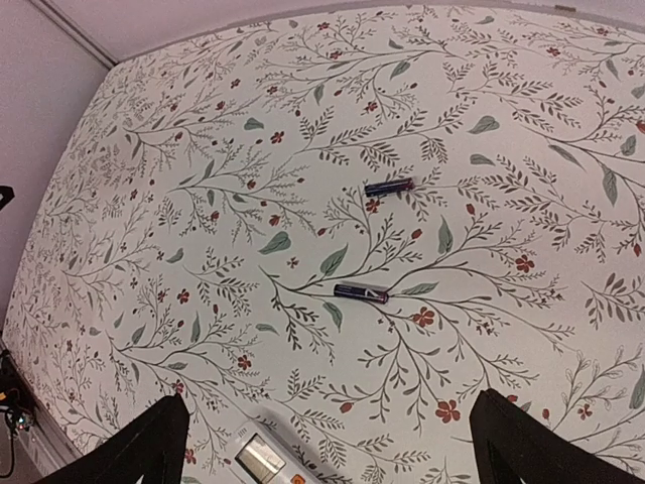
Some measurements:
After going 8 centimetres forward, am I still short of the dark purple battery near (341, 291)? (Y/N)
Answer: Y.
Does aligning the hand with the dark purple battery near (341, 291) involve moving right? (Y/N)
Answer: Y.
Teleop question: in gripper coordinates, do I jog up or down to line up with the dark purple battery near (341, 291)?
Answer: Down.
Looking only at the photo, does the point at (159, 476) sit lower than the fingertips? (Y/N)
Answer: Y.
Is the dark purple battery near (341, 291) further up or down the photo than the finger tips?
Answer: Up.
